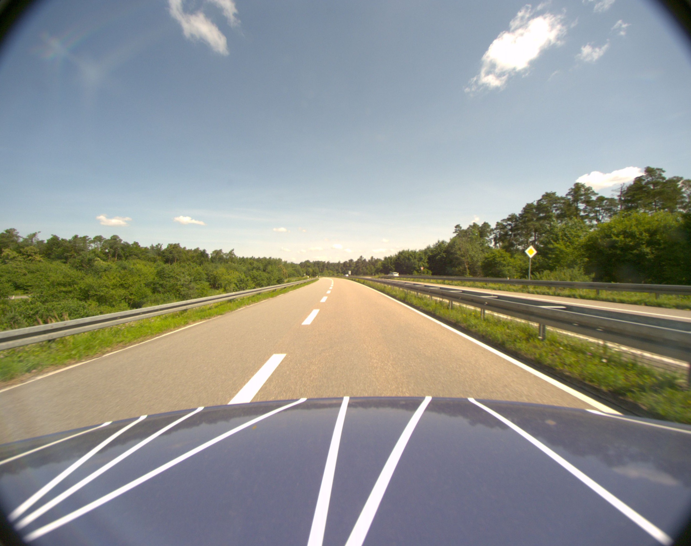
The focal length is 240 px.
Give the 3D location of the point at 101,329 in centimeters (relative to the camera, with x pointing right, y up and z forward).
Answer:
(-573, -126, 568)

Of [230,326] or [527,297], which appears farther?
[527,297]

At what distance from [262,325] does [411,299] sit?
7.85 m

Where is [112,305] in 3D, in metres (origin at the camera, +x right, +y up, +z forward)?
(-35.46, -4.54, 36.70)

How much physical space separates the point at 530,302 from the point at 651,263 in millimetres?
22370

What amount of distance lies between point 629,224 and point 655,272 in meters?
4.99

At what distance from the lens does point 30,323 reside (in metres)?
19.2

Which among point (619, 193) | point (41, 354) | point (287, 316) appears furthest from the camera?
point (619, 193)

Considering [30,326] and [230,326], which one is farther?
[30,326]

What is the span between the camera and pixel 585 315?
7816 millimetres

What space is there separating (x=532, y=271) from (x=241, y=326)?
40.9 metres

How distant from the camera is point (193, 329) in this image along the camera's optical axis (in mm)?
8048

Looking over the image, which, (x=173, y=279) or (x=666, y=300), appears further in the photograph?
(x=173, y=279)

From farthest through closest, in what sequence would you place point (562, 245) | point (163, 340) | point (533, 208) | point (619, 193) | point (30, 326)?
1. point (533, 208)
2. point (619, 193)
3. point (562, 245)
4. point (30, 326)
5. point (163, 340)

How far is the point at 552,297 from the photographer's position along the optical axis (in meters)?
12.0

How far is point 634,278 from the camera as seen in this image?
28.6 m

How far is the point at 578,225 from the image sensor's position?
37.1m

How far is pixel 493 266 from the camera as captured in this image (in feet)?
132

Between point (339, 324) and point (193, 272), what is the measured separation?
66.7 meters

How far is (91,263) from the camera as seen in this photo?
41043 millimetres

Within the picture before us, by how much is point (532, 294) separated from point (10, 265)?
129283 millimetres

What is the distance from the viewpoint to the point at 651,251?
22.2 m

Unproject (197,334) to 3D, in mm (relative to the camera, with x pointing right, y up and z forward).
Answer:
(-4580, -1792, 7453)
